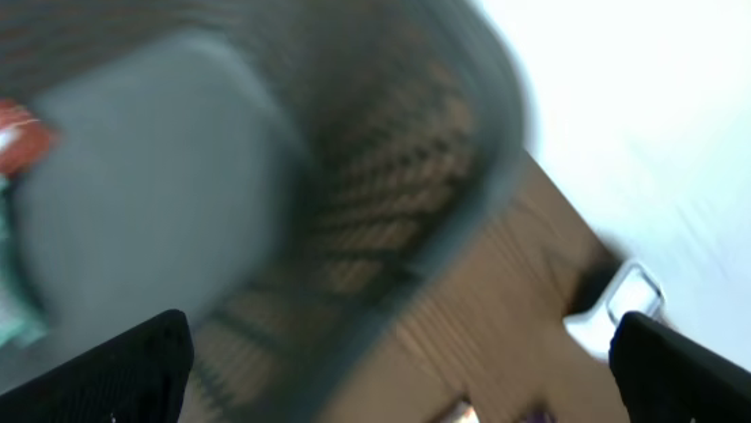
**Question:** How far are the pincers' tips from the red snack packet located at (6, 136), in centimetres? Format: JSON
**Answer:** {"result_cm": 38.3}

